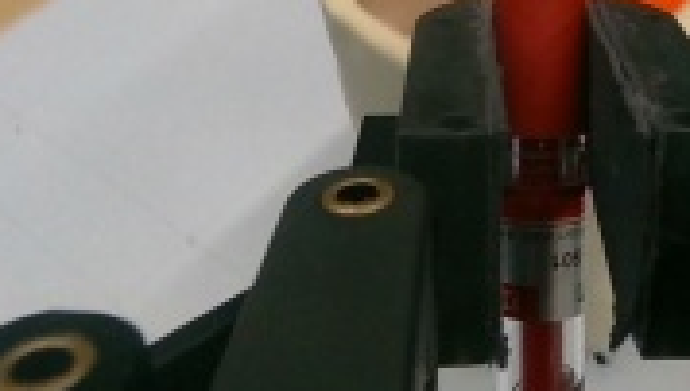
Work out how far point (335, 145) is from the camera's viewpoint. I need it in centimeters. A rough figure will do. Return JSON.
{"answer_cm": 31}

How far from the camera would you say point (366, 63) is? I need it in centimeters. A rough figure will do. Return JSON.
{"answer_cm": 19}

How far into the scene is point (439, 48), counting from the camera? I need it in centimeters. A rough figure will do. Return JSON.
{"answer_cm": 10}

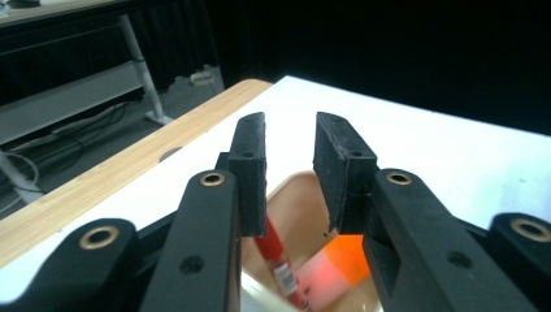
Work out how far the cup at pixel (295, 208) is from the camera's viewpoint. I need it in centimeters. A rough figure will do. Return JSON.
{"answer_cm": 18}

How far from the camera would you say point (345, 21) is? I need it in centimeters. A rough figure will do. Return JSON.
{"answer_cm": 90}

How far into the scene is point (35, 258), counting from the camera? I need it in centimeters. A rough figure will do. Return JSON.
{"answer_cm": 25}

